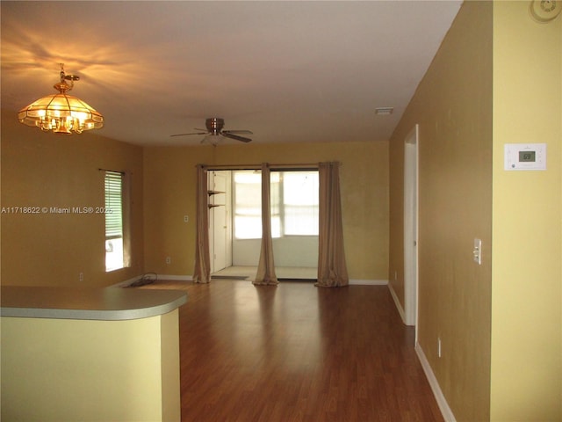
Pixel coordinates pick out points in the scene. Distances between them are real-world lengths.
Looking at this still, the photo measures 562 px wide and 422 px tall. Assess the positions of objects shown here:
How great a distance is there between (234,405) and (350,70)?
8.75ft

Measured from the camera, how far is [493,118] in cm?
182

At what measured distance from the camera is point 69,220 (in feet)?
19.3

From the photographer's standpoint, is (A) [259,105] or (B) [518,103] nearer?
(B) [518,103]

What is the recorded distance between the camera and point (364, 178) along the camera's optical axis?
741 cm

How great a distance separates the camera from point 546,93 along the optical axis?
5.83 feet

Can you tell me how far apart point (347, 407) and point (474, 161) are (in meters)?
1.85

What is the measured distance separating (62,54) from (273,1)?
1682mm

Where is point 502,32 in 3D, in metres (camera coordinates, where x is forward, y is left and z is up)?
(1.80, -0.94, 0.76)

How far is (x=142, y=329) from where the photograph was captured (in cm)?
204

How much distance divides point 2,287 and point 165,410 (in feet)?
3.85

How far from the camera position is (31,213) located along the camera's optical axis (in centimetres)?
516

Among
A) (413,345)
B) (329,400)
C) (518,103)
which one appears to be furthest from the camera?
(413,345)

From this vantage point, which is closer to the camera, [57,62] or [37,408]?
[37,408]

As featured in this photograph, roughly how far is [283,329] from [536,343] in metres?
3.22

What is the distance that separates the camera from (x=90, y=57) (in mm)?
3076

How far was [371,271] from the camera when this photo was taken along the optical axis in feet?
24.5

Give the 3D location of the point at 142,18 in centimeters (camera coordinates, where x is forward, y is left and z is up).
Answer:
(247, 80, 112)

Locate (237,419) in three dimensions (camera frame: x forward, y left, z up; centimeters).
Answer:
(276, 28, -135)

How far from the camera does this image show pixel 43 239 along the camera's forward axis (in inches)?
212

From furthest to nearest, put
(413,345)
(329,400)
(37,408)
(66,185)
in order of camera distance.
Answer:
(66,185) > (413,345) > (329,400) > (37,408)

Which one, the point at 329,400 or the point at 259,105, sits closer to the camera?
the point at 329,400

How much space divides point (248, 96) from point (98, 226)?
3.74 m
